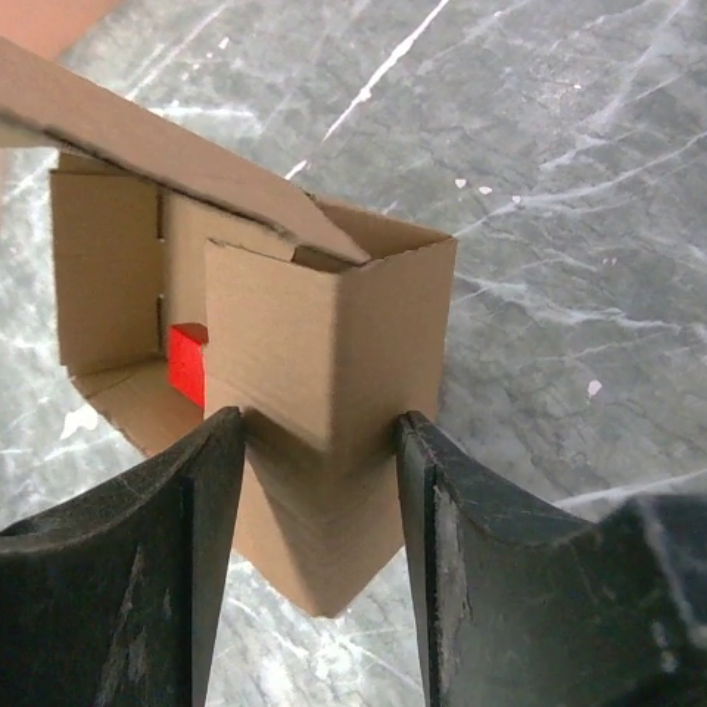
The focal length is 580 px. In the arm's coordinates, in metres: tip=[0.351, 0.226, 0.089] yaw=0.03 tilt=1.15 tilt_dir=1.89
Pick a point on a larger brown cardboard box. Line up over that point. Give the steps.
Larger brown cardboard box: at (320, 295)
Going straight down, the gripper lands at: (330, 414)
Offset right in the picture ≈ 0.017 m
Offset up in the picture ≈ 0.023 m
Picture right, in the arm's axes = (cos(yaw), sin(yaw)) = (cos(0.03), sin(0.03)) = (1.000, 0.030)
Picture up, in the arm's axes = (-sin(yaw), cos(yaw)) = (-0.030, 1.000)
Move = offset right · picture right + offset up · picture up = 0.017 · (1.000, 0.030) + 0.023 · (-0.030, 1.000) = (0.016, 0.024) m
New position = tip + move = (0.351, 0.226) + (0.016, 0.024) = (0.367, 0.250) m
Distance to move = √(0.016² + 0.024²) = 0.029 m
Already lined up (within 0.02 m)? 0.029 ≥ 0.02, so no
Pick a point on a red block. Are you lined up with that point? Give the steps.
Red block: at (189, 338)
Going straight down, the gripper lands at: (330, 414)
Offset right in the picture ≈ -0.106 m
Offset up in the picture ≈ 0.040 m
Picture right, in the arm's axes = (cos(yaw), sin(yaw)) = (cos(0.03), sin(0.03)) = (1.000, 0.030)
Picture up, in the arm's axes = (-sin(yaw), cos(yaw)) = (-0.030, 1.000)
Move = offset right · picture right + offset up · picture up = -0.106 · (1.000, 0.030) + 0.040 · (-0.030, 1.000) = (-0.107, 0.037) m
New position = tip + move = (0.351, 0.226) + (-0.107, 0.037) = (0.244, 0.263) m
Distance to move = √((-0.107)² + 0.037²) = 0.113 m
Lined up (within 0.02 m)? 0.113 ≥ 0.02, so no
